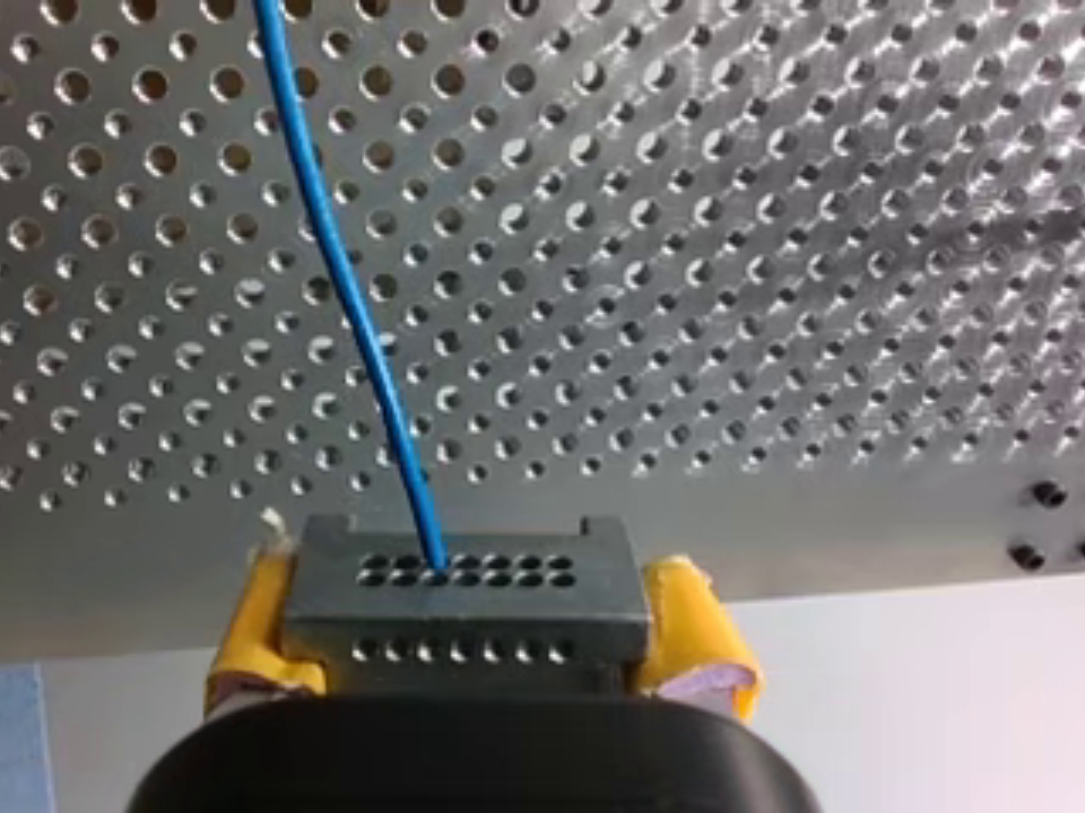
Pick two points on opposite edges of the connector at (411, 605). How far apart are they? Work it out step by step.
Actual size ≈ 4.1 cm
Edges: (286, 604), (642, 608)
Size in the image = sqrt((642 - 286)^2 + (608 - 604)^2) = 356 px
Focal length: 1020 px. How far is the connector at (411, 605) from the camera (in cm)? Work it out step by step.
Distance = focal length * actual size / size in the image = 1020 * 4.1 / 356 = 11.7 cm
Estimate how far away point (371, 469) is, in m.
0.345
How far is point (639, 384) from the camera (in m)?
0.343
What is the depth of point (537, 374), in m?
0.335
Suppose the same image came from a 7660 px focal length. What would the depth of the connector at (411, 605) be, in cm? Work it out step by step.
Distance = focal length * actual size / size in the image = 7660 * 4.1 / 356 = 88.2 cm
